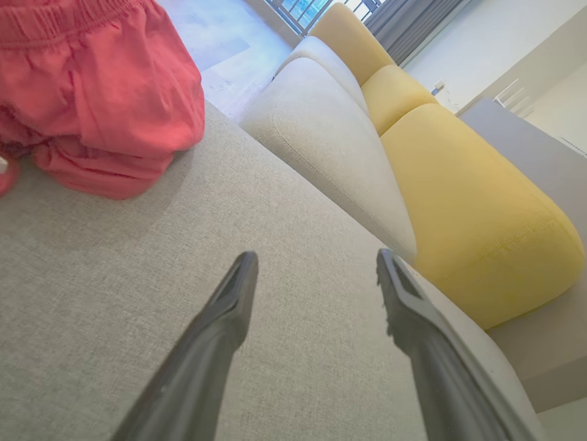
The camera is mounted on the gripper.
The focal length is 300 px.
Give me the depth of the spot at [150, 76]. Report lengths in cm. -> 19.0
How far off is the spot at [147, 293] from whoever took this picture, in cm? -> 19.3
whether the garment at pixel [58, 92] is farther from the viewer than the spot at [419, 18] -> no
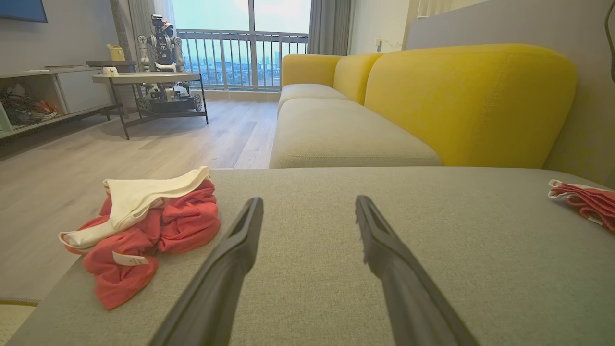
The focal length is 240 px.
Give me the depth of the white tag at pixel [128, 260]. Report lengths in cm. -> 23.8
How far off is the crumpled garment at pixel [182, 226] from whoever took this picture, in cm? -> 28.9
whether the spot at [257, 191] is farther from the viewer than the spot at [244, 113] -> no
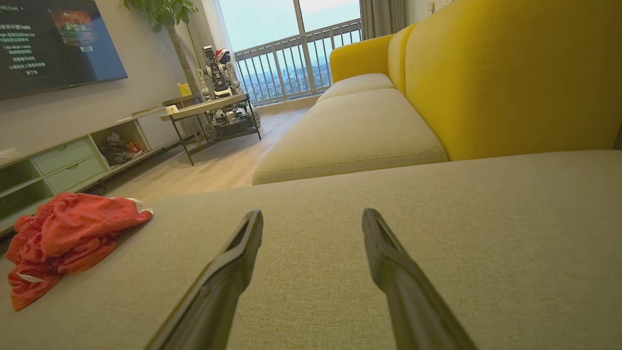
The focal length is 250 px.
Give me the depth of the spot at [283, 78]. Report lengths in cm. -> 413.6
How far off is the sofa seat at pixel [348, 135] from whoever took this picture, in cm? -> 78.9
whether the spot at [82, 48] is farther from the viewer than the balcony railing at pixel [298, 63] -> no
